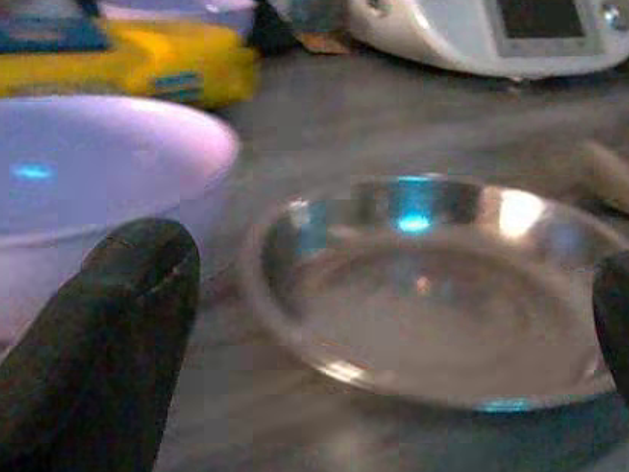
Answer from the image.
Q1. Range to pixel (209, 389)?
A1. Around 0.212 m

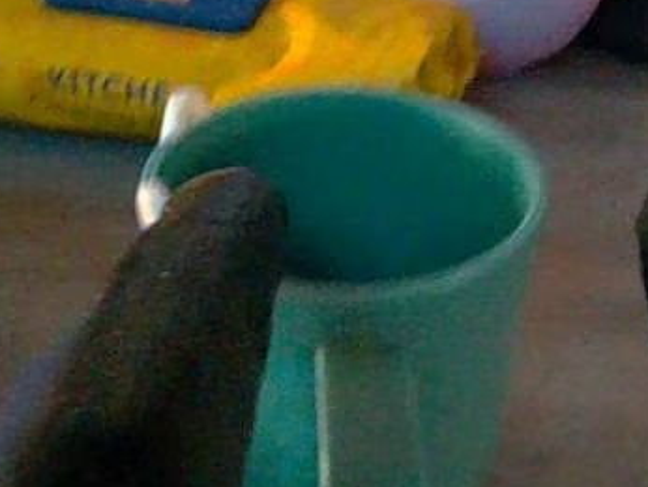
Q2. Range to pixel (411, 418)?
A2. Around 0.120 m

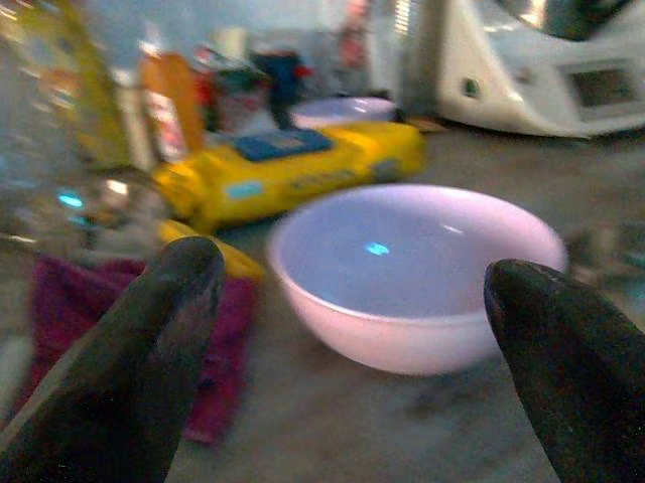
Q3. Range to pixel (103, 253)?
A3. Around 0.295 m

